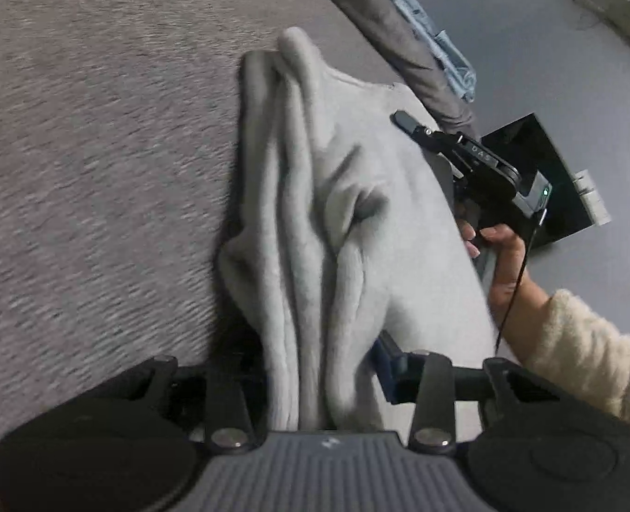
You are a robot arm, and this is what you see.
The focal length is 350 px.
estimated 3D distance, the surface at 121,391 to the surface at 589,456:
4.3 in
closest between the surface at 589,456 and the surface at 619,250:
the surface at 589,456
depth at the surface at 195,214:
5.8 in
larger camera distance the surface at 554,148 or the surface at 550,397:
the surface at 554,148
